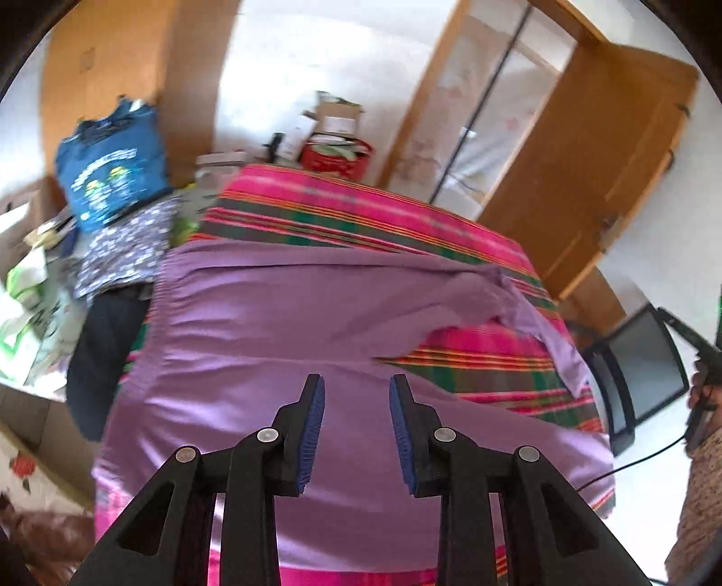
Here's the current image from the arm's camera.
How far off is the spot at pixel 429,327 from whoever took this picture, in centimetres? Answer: 36.7 centimetres
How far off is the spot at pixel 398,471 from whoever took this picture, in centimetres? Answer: 23.5 centimetres
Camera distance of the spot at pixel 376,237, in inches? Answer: 19.1 inches
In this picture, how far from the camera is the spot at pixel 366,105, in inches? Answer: 44.0 inches
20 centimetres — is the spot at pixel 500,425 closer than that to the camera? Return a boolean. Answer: false
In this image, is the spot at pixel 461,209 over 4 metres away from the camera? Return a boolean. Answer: false
